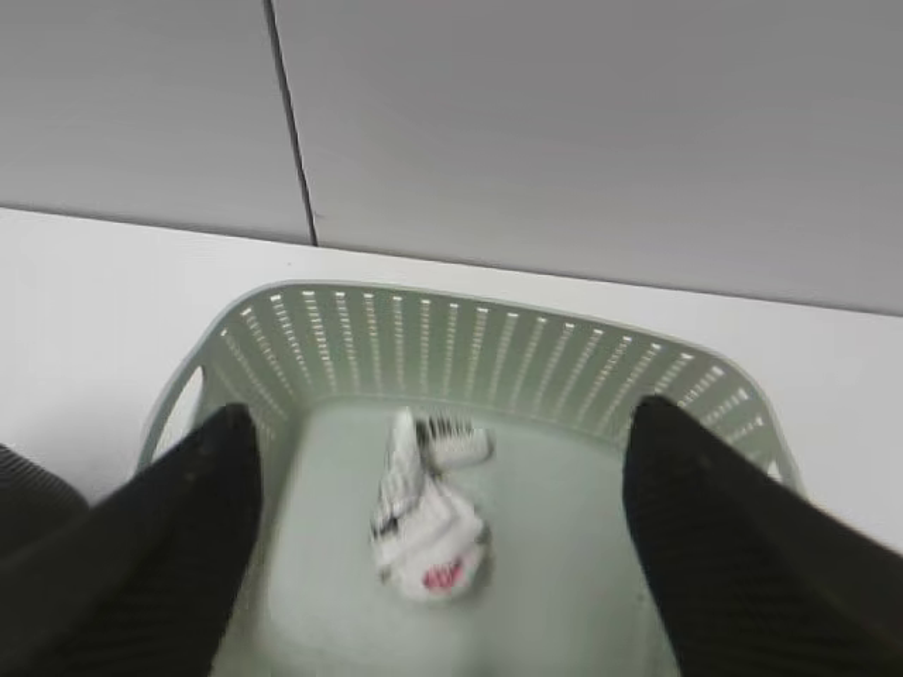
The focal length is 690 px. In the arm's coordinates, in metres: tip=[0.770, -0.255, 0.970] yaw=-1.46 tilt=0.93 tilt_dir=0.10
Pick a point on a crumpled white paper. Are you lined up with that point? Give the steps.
Crumpled white paper: pixel (423, 516)
Spot straight below the gripper: (437, 584)
Error right in the image ≈ -0.005 m
Error up in the image ≈ 0.025 m
Image right, in the arm's axes = (cos(yaw), sin(yaw)) = (cos(-1.46), sin(-1.46)) = (0.111, -0.994)
Image up, in the arm's axes = (-sin(yaw), cos(yaw)) = (0.994, 0.111)
Move = error right × image right + error up × image up = -0.005 × (0.111, -0.994) + 0.025 × (0.994, 0.111) = (0.024, 0.008) m
Target = tip + move = (0.770, -0.255) + (0.024, 0.008) = (0.794, -0.247) m
Distance to move = √(0.024² + 0.008²) = 0.025 m
Lined up (within 0.02 m)? 0.025 ≥ 0.02, so no
